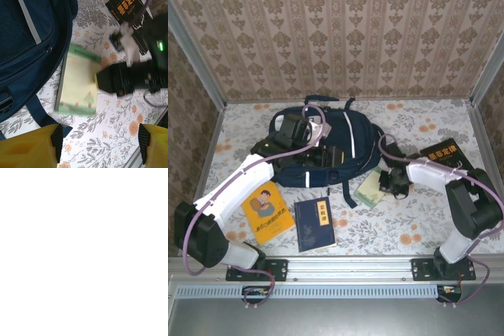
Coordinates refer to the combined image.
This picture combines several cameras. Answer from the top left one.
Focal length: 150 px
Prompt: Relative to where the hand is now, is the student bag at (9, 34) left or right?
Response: left

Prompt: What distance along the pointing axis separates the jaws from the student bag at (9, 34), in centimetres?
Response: 11.8 cm

